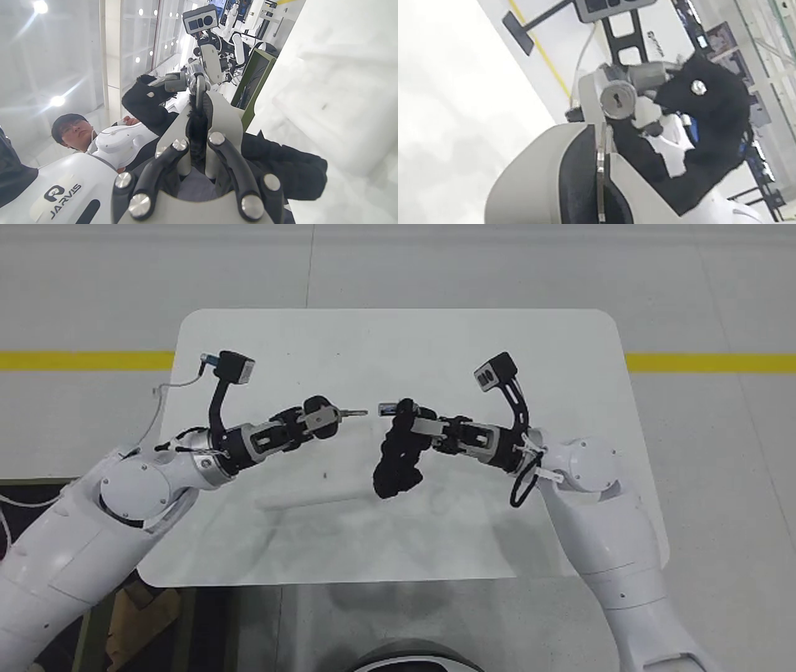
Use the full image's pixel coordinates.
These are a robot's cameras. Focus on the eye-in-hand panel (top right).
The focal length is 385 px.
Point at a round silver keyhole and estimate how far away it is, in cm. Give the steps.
Pixel: (617, 100)
Opposite edges: (619, 80), (619, 120)
Size in the image = 120 - 80 = 40 px
Real size ~ 2.1 cm
Depth = focal length * real size / size in the image = 385 * 2.1 / 40 = 20.2 cm
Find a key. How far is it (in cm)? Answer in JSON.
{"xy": [600, 176], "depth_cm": 13.0}
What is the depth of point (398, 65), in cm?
43.9
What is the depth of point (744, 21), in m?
5.093
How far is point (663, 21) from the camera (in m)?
4.338
